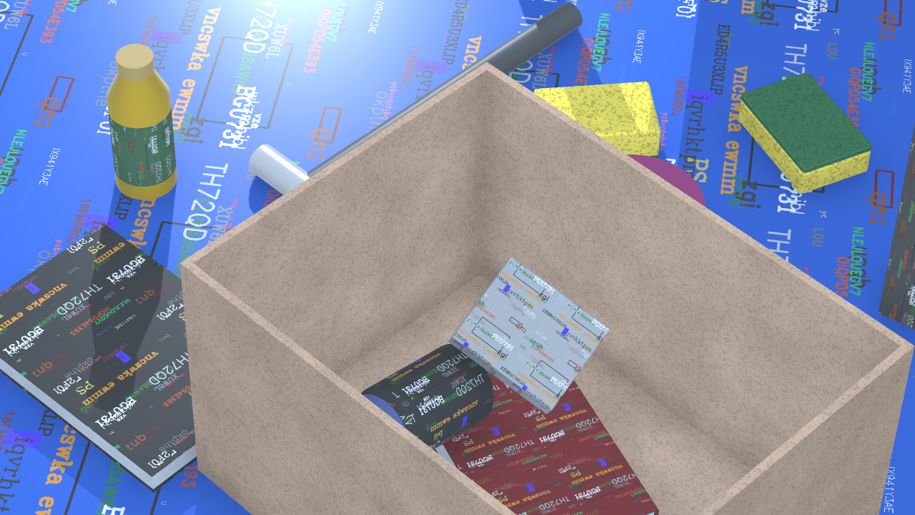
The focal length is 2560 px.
the depth at the jar at (436, 395)? Answer: About 184 cm
If I'm looking through this camera, how far away is the book at (106, 352)? Answer: About 197 cm
The bottle at (141, 126): more than 93 cm from the lens or not? Answer: Yep
Pixel (507, 428) or pixel (431, 77), farther from camera? Answer: Pixel (431, 77)
Checking: how far is the box at (529, 335) from my camera right now? Answer: About 186 cm
From where this photo was taken, how far away is pixel (394, 353)? Answer: About 199 cm
how far past pixel (859, 405) is pixel (180, 370), depth-wise Answer: About 26 cm
